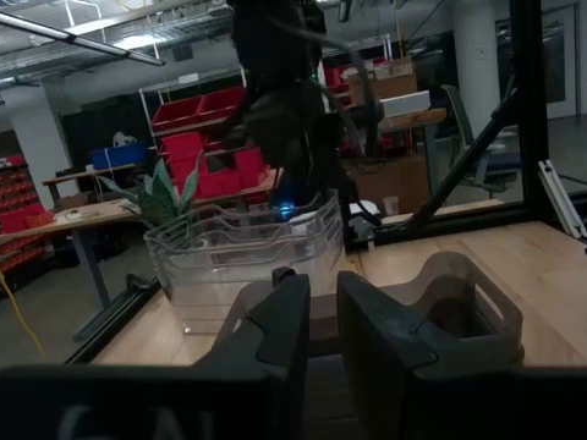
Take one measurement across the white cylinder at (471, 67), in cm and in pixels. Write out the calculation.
True size ≈ 40.3 cm
Endpoints: (457, 68), (496, 66)
Size in the image = √((496 - 457)² + (68 - 66)²) = 39 px
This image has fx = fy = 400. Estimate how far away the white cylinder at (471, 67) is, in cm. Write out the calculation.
Distance = focal length · true size / size in the image = 400 · 40.3 / 39 = 413.3 cm
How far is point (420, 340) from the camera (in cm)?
6.8
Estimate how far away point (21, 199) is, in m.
4.327
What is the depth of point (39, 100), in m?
4.746
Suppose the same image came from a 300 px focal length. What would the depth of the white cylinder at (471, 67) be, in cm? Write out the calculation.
Distance = focal length · true size / size in the image = 300 · 40.3 / 39 = 310.0 cm
